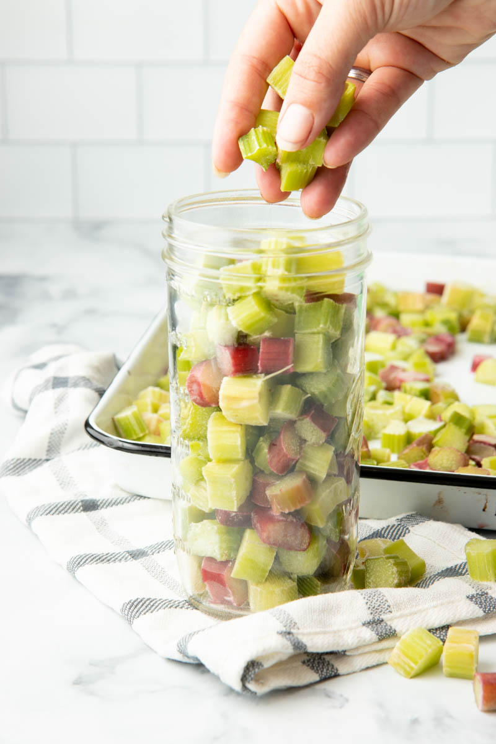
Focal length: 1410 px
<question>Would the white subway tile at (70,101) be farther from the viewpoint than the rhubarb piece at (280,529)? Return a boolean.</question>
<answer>true</answer>
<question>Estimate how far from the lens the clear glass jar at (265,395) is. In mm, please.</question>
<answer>~638 millimetres</answer>
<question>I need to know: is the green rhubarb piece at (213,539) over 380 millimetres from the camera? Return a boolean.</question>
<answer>true</answer>
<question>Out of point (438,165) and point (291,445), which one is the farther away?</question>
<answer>point (438,165)</answer>
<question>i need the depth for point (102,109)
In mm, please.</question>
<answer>~1431 millimetres</answer>
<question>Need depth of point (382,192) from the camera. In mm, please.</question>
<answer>~1482 millimetres</answer>
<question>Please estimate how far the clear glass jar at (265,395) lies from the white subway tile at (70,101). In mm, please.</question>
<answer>~861 millimetres</answer>
